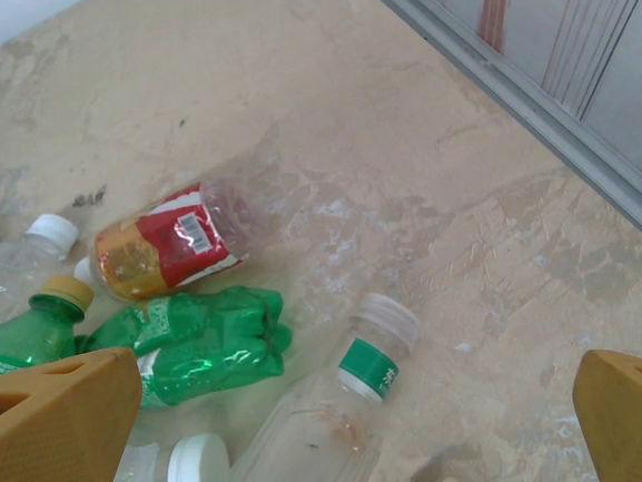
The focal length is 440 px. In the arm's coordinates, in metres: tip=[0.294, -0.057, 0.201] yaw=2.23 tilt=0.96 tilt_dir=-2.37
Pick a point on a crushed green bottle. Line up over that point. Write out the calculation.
Crushed green bottle: at (194, 344)
Spot straight below the gripper: (410, 415)
Gap right in the picture ≈ -0.119 m
Gap up in the picture ≈ 0.035 m
Picture right, in the arm's axes = (cos(yaw), sin(yaw)) = (cos(2.23), sin(2.23)) = (-0.612, 0.790)
Picture up, in the arm's axes = (-sin(yaw), cos(yaw)) = (-0.790, -0.612)
Move = gap right × picture right + gap up × picture up = -0.119 × (-0.612, 0.790) + 0.035 × (-0.790, -0.612) = (0.045, -0.115) m
Goal = tip + move = (0.294, -0.057) + (0.045, -0.115) = (0.339, -0.172) m
Length of the move = √(0.045² + (-0.115)²) = 0.123 m
Lined up already (within 0.02 m)? 0.123 ≥ 0.02, so no
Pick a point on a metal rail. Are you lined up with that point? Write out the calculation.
Metal rail: at (522, 92)
Spot straight below the gripper: (410, 415)
Gap right in the picture ≈ 0.113 m
Gap up in the picture ≈ 0.264 m
Picture right, in the arm's axes = (cos(yaw), sin(yaw)) = (cos(2.23), sin(2.23)) = (-0.612, 0.790)
Picture up, in the arm's axes = (-sin(yaw), cos(yaw)) = (-0.790, -0.612)
Move = gap right × picture right + gap up × picture up = 0.113 × (-0.612, 0.790) + 0.264 × (-0.790, -0.612) = (-0.278, -0.072) m
Goal = tip + move = (0.294, -0.057) + (-0.278, -0.072) = (0.016, -0.129) m
Length of the move = √((-0.278)² + (-0.072)²) = 0.287 m
Lined up (within 0.02 m)? 0.287 ≥ 0.02, so no
